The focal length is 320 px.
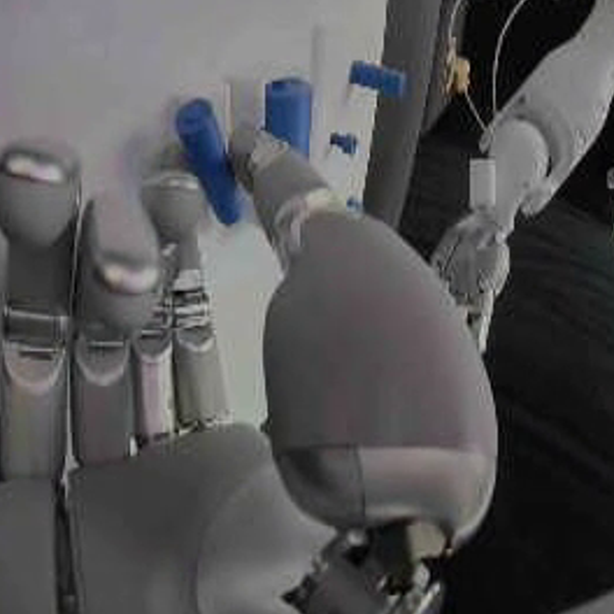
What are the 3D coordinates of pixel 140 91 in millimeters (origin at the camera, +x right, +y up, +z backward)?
(-58, 62, -90)

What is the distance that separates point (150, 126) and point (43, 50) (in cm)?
4.8

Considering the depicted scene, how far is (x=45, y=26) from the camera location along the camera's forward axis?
0.169 ft

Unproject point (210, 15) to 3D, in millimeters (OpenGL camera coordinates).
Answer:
(-35, 96, -101)

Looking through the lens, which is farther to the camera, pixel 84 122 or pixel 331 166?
pixel 331 166

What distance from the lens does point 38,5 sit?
0.05m

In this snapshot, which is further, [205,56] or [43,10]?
[205,56]

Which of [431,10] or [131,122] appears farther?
[431,10]

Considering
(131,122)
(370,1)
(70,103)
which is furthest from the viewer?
(370,1)

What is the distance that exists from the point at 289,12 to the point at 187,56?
75 mm

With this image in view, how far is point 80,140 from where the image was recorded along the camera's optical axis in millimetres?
77

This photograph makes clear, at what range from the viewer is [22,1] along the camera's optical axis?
4.2 centimetres

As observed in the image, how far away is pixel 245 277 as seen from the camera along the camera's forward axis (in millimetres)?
207

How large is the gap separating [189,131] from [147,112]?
0.71 inches

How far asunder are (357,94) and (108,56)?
0.23m

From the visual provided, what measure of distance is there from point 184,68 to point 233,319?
0.14 metres

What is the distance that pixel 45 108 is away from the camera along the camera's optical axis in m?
0.06

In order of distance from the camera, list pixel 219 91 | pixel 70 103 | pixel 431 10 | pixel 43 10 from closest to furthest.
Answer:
pixel 43 10, pixel 70 103, pixel 219 91, pixel 431 10

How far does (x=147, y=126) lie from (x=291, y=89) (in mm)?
67

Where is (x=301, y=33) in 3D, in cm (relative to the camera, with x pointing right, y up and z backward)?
(0.3, 12.6, -15.6)

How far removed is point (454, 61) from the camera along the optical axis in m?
1.62

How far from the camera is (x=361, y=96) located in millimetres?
268

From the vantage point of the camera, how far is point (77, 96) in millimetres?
70
